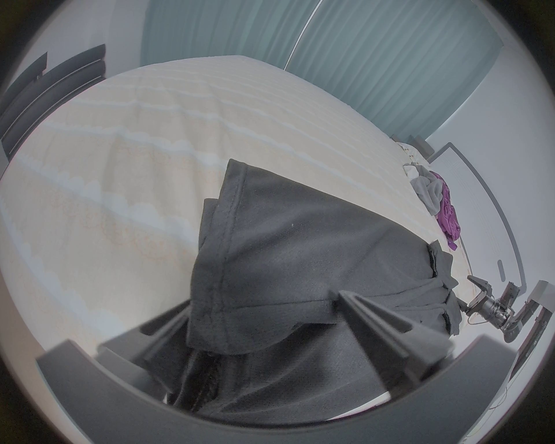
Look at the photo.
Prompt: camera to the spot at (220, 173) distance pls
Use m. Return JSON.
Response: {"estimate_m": 0.129}

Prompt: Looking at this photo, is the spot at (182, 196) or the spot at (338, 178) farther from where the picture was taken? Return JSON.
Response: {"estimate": "spot at (338, 178)"}

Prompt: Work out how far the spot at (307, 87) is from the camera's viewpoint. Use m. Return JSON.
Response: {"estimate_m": 0.590}

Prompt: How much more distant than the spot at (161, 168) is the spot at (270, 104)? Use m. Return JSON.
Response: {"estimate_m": 0.155}

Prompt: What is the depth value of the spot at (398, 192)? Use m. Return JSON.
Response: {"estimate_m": 0.323}

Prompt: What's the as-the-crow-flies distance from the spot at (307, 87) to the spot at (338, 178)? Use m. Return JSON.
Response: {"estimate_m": 0.726}

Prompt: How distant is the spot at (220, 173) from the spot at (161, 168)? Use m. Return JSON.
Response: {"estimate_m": 0.053}

